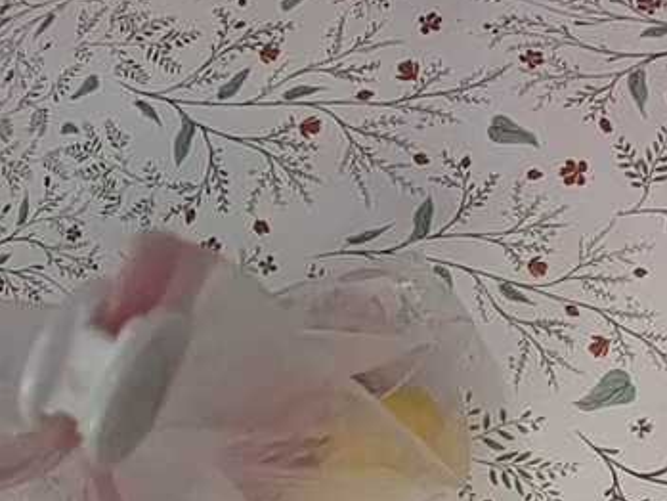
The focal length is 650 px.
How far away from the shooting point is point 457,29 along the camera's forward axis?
0.412 m

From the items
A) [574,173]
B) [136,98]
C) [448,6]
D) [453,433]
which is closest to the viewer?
[453,433]

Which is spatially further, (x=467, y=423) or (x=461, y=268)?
(x=461, y=268)

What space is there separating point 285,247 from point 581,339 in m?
0.188

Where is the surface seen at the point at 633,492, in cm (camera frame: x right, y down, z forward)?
(16.0, 12.2, 30.1)

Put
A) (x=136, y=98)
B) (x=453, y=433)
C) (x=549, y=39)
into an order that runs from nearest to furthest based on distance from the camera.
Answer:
(x=453, y=433) < (x=549, y=39) < (x=136, y=98)

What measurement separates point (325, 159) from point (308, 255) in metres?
0.064

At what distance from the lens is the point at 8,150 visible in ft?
1.757

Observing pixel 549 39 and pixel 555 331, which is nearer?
pixel 555 331

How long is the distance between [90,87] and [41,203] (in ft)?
0.354

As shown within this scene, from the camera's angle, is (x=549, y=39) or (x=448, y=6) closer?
(x=549, y=39)

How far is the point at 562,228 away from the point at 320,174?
0.155 meters

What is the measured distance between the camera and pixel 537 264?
35.4 cm

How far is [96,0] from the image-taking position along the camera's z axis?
550 mm

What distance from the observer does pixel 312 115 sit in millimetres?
431

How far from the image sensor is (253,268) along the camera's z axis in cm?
41.4

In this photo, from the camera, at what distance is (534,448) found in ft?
1.070

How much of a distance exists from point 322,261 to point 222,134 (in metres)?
0.125

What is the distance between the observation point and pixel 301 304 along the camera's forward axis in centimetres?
39.4

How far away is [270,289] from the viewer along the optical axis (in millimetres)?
405

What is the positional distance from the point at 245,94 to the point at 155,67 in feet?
0.311

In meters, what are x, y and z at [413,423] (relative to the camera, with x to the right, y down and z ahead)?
(0.043, 0.089, 0.329)

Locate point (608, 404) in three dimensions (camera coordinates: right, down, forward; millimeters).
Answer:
(148, 78, 319)
